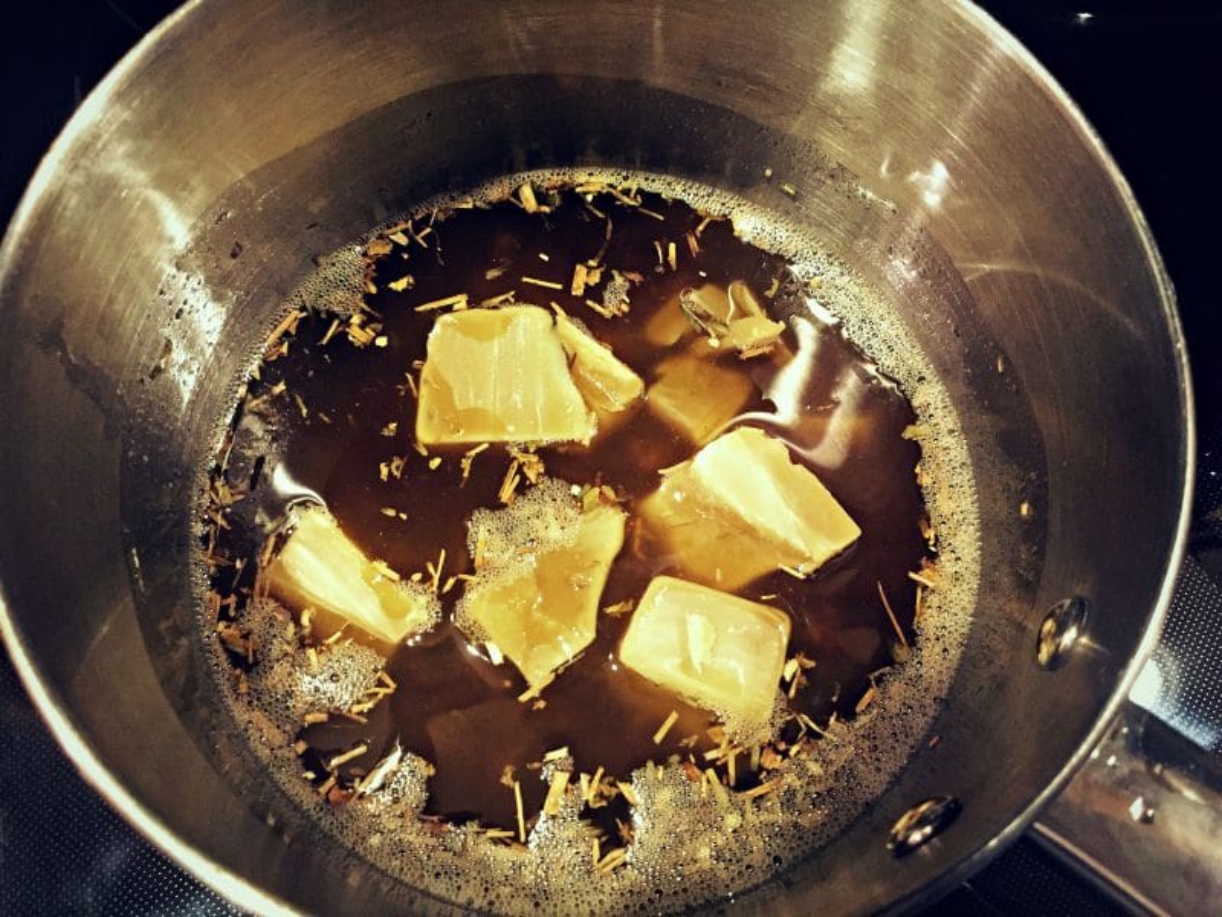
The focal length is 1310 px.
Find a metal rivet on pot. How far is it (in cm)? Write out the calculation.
Position in the image: (921, 824)
Endpoints: (888, 848), (956, 800)
Apparent span = √((956 - 888)² + (848 - 800)²) = 83 px
Real span ≈ 1.2 cm
Depth = focal length × real span / apparent span = 1310 × 1.2 / 83 = 18.9 cm
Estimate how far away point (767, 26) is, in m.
0.210
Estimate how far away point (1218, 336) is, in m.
0.211
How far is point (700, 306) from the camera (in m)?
0.231
